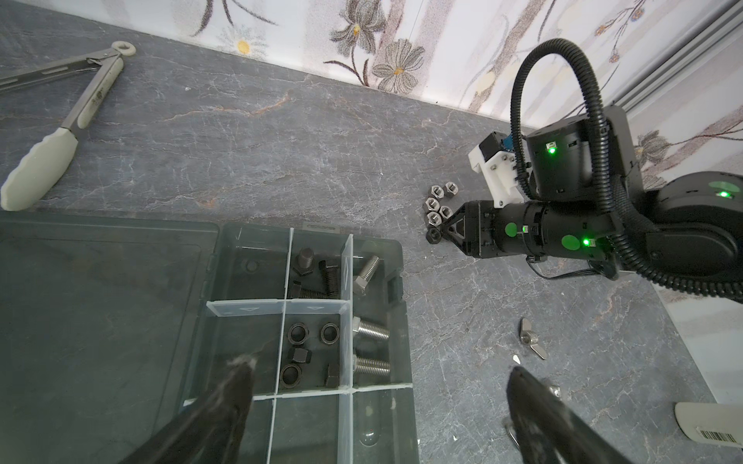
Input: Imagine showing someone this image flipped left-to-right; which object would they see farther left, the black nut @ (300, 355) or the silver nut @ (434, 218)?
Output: The silver nut.
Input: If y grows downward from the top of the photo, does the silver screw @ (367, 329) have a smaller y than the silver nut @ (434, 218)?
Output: No.
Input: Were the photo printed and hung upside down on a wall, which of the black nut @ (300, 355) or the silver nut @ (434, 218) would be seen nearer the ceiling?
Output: The black nut.
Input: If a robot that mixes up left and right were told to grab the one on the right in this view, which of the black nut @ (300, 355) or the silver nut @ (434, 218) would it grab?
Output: The black nut.
